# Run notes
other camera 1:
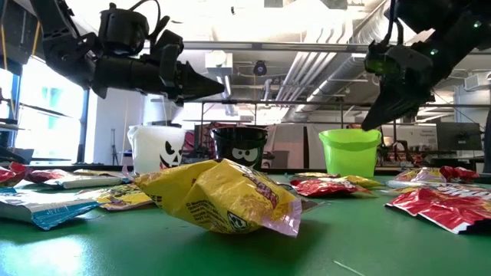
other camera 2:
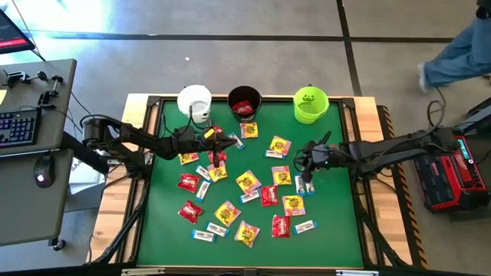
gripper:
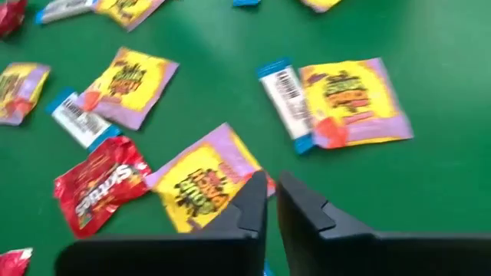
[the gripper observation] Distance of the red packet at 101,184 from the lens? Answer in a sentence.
It's 0.209 meters away.
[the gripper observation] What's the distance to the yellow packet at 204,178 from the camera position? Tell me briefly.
0.199 meters or so.
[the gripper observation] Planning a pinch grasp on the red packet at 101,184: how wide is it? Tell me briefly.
Somewhere near 0.080 meters.
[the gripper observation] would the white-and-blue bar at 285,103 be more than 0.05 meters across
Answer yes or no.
no
